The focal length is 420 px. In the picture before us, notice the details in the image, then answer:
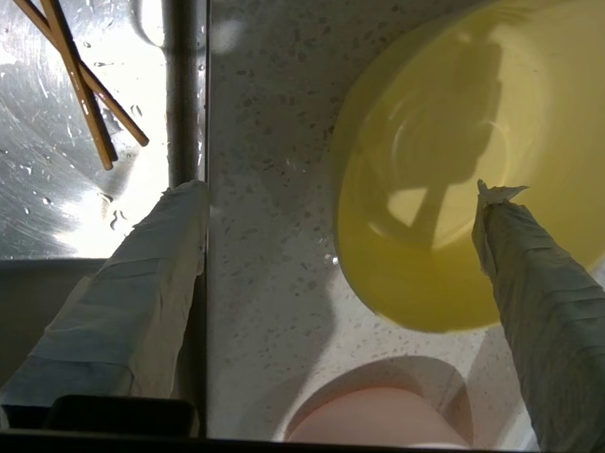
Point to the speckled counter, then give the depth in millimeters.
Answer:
(270, 190), 170 millimeters

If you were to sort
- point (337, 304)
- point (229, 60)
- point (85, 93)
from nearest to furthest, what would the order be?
point (229, 60) < point (337, 304) < point (85, 93)

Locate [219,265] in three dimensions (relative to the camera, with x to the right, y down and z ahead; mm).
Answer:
(-36, 17, 183)

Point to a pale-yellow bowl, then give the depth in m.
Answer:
(507, 156), 0.176 m

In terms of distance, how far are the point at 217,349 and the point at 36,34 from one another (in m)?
0.274

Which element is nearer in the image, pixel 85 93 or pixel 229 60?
pixel 229 60

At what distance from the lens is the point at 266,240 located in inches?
7.16

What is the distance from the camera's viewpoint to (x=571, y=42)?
5.58 inches

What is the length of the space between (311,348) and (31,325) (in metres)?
0.261

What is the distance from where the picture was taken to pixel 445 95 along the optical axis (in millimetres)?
162

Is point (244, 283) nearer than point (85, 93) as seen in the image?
Yes

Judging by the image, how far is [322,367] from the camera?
0.752 ft

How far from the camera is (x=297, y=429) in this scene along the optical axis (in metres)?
0.243

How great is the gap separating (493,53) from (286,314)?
142mm

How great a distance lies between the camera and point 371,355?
232mm

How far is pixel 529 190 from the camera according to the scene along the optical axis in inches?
6.94

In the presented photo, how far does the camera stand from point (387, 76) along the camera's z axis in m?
0.137

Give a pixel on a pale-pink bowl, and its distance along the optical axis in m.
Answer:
(376,422), 0.217 m

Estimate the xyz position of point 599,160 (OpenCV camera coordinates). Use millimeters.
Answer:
(111, -25, 155)

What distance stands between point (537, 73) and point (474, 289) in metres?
0.088
